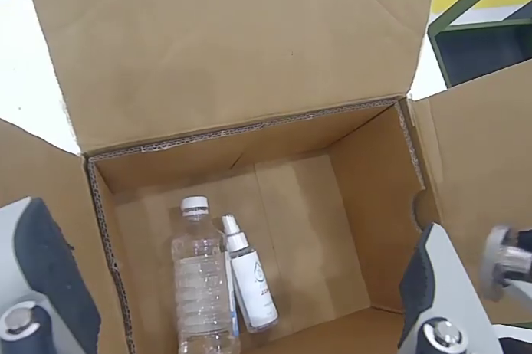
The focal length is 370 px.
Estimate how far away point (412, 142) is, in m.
0.356
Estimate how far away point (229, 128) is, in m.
0.311
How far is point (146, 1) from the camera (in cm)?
23.6
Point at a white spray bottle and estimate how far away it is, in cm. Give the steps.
Position in the image: (251, 277)
Endpoints: (226, 215), (264, 330)
Span in pixels = √((264 - 226)² + (330 - 215)²) = 121 px
Physical span ≈ 14.0 cm
Depth = focal length · physical span / span in pixels = 370 · 14.0 / 121 = 42.8 cm
